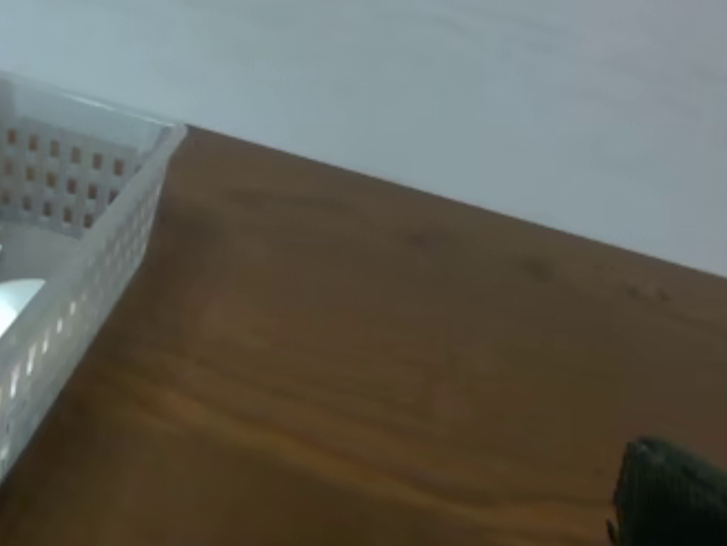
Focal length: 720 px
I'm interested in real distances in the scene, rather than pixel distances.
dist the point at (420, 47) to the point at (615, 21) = 14 cm
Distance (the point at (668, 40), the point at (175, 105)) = 39 cm
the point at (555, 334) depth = 49 cm
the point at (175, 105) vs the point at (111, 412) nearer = the point at (111, 412)
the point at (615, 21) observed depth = 54 cm
